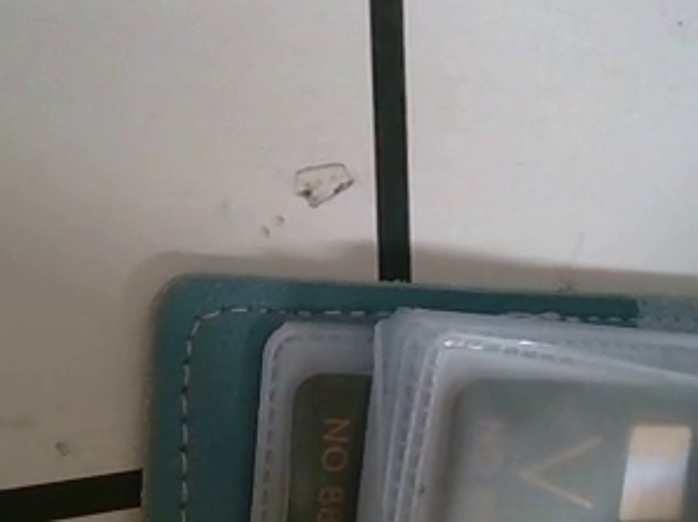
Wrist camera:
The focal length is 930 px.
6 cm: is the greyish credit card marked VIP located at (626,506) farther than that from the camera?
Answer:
Yes
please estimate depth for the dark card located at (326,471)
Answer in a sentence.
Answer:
Relative to the camera, the dark card located at (326,471) sits at a depth of 9.6 cm.
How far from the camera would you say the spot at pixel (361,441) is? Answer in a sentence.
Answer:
The spot at pixel (361,441) is at a depth of 9.6 cm.
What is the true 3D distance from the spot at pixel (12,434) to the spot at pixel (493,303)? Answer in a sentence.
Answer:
The spot at pixel (12,434) and the spot at pixel (493,303) sit about 5.4 cm from each other.
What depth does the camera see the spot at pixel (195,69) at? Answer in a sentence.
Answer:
The image puts the spot at pixel (195,69) at a depth of 9.4 cm.
